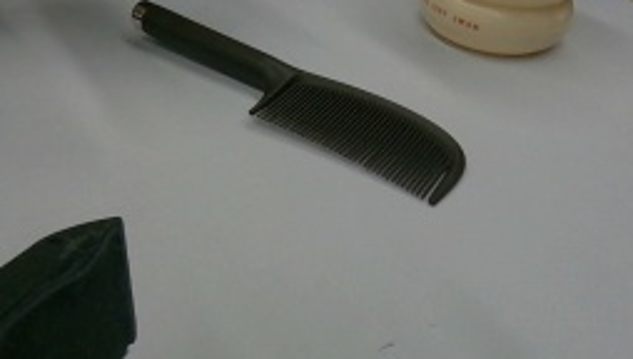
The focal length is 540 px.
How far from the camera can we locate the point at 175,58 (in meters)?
0.331

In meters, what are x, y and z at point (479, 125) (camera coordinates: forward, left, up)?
(0.289, -0.088, 0.029)

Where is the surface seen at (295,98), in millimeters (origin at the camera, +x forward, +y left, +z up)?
(286, 10, 42)

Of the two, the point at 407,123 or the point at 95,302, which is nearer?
the point at 95,302

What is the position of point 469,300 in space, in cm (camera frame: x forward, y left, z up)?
(19.8, -5.8, -4.5)

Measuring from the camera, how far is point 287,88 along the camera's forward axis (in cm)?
29.0

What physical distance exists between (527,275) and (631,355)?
0.046 m

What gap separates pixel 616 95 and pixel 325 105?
18.1 cm

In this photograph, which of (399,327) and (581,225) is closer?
(399,327)

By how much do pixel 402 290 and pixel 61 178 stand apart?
15.7 centimetres

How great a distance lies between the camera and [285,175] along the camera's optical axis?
0.822 feet

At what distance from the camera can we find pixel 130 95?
0.299 metres

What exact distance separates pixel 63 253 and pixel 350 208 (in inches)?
6.59

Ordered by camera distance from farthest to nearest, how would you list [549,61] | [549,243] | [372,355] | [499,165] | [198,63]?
1. [549,61]
2. [198,63]
3. [499,165]
4. [549,243]
5. [372,355]

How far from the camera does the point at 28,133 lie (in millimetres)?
269

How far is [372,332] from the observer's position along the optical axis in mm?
186

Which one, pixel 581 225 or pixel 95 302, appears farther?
pixel 581 225

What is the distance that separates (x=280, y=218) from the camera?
0.752ft

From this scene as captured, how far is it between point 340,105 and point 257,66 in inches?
2.07

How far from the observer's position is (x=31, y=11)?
0.373m

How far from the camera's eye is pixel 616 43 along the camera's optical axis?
374 millimetres

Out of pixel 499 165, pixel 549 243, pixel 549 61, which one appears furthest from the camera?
pixel 549 61

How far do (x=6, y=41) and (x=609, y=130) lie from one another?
0.355 meters
